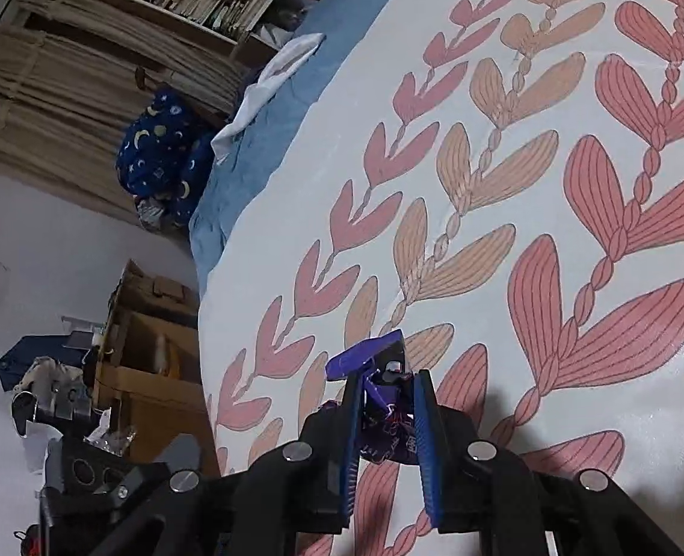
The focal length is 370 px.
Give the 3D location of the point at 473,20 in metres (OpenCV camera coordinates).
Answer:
(0.135, -0.288, 0.319)

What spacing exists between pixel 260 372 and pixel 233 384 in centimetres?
5.6

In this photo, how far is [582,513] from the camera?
0.053 meters

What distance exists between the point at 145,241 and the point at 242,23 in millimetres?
1490

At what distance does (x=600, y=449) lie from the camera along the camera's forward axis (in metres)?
0.110

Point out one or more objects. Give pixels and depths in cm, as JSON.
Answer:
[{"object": "crumpled purple wrapper", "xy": [384, 423], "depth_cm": 11.5}, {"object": "leaf-patterned bed cover", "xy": [657, 180], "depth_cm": 13.1}]

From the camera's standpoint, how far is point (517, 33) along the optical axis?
0.839 ft

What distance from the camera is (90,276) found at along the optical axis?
2.121 m

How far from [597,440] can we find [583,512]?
8.2cm

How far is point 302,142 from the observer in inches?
23.20

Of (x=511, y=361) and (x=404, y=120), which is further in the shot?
(x=404, y=120)

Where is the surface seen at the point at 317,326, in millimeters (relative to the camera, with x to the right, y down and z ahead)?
(-22, 43, 332)

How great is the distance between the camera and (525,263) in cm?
18.6

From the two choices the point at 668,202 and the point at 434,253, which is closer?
the point at 668,202

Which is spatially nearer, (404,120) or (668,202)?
(668,202)

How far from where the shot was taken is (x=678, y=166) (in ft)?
0.396

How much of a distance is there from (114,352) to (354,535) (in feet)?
5.098

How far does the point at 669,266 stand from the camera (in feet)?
0.376
